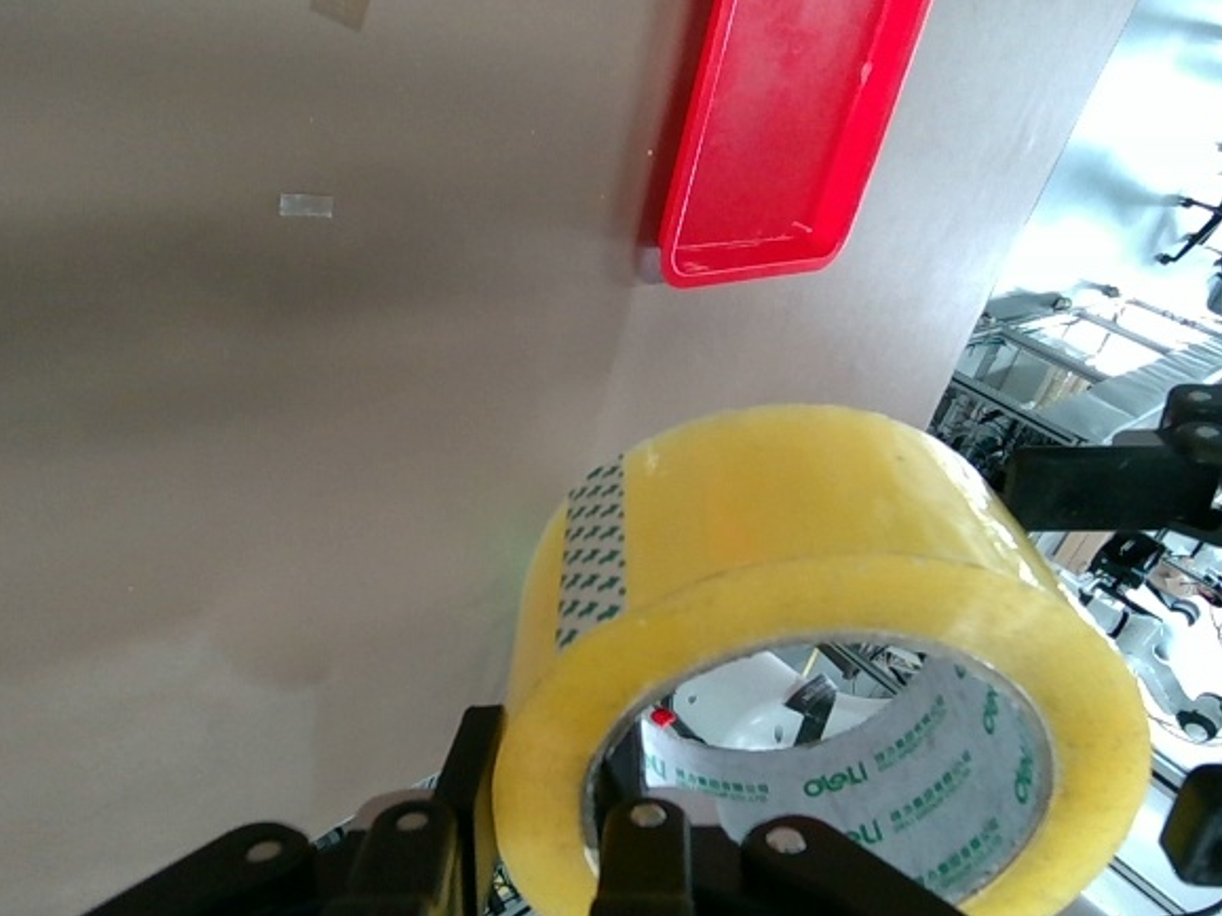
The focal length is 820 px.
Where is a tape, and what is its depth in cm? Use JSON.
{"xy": [762, 528], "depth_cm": 12.2}
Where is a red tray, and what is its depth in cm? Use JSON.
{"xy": [819, 7], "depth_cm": 67.0}
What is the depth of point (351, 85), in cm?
45.7
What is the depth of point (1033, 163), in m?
1.109
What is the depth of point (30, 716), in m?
0.531
